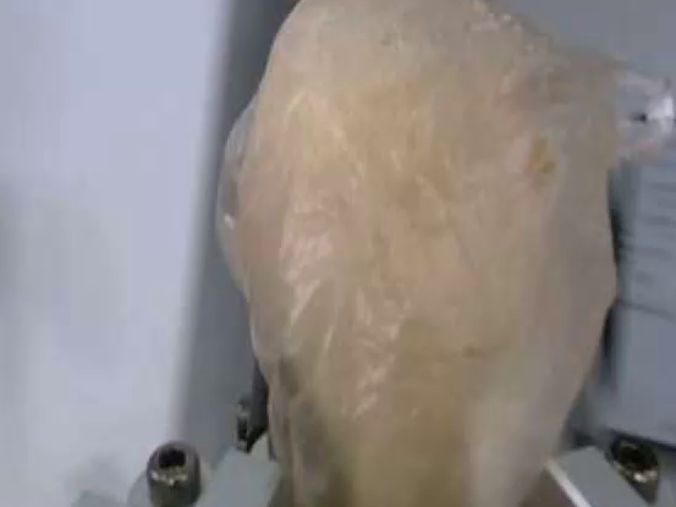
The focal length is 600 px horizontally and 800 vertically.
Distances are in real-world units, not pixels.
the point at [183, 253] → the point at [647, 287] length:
2259 mm
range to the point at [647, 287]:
2441 mm
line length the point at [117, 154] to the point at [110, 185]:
29 mm
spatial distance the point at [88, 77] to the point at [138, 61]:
72 mm
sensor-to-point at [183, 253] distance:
689 mm
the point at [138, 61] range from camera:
702 mm
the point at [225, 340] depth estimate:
782 mm
